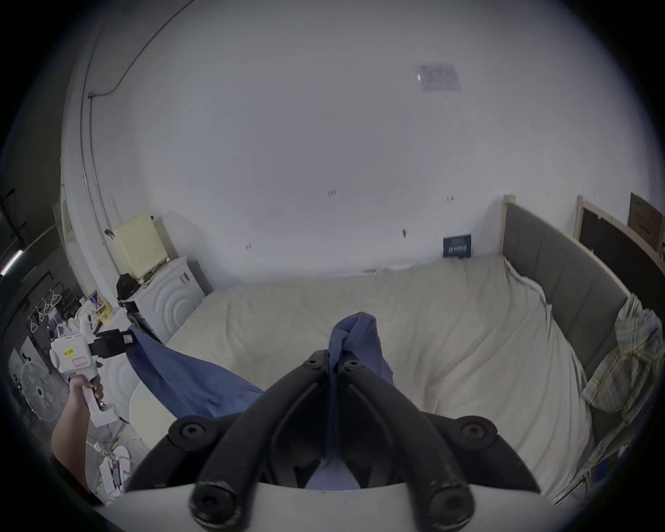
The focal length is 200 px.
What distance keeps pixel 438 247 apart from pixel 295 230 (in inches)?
33.08

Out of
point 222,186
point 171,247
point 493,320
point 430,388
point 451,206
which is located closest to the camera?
point 430,388

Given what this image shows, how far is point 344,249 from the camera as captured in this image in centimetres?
113.9

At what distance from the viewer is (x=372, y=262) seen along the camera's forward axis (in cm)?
114.2

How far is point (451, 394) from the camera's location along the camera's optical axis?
1.348 ft

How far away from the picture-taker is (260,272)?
1355 mm

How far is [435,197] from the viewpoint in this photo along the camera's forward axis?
2.908 ft

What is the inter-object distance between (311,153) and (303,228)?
1.384ft

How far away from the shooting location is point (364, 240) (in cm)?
108.7

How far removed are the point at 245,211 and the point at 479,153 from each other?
1383mm

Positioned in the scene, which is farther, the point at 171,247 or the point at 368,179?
the point at 171,247

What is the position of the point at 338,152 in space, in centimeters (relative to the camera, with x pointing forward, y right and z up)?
(87.5, 3.1, 56.5)

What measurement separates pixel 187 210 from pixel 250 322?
1.04 meters

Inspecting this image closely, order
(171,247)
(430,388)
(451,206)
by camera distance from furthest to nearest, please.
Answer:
(171,247) > (451,206) > (430,388)

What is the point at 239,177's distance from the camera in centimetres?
102.6

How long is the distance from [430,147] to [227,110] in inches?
45.15

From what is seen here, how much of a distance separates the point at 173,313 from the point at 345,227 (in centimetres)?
135.4

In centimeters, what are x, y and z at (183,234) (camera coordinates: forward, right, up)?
(134.3, -125.4, 27.0)

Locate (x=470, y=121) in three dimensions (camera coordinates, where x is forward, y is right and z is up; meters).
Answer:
(0.635, 0.681, 0.716)

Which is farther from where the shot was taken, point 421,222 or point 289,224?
point 289,224

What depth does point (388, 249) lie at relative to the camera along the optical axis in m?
1.08

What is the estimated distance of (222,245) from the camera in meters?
1.31

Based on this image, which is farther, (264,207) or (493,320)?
(264,207)
